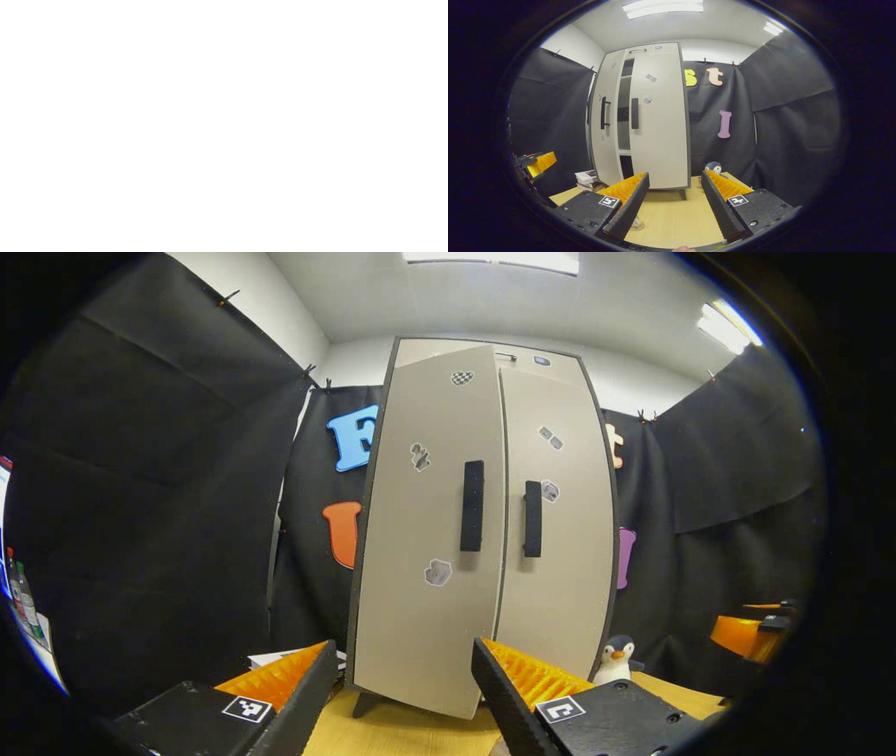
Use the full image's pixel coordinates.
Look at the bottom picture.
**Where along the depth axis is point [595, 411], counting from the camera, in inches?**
21.0 inches

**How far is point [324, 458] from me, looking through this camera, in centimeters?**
112.3 centimeters

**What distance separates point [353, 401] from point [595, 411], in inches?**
45.3 inches

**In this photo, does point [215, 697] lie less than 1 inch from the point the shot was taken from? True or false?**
false

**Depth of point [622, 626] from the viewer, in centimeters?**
80.4 centimeters

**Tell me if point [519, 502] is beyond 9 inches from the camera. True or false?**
true

